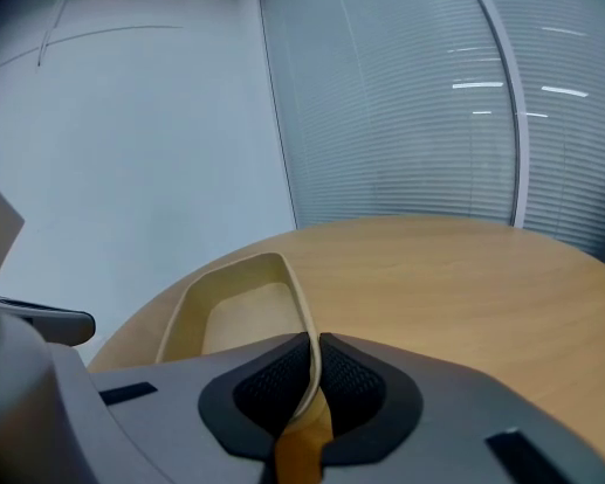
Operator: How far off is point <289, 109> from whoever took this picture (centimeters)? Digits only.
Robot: 79.2
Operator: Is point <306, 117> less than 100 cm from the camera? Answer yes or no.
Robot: Yes.
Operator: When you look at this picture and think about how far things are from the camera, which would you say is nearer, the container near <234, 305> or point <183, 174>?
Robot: container near <234, 305>
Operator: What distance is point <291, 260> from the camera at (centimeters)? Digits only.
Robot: 37.3
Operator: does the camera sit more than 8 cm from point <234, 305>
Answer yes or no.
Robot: Yes.
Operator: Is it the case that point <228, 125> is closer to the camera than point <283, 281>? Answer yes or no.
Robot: No.
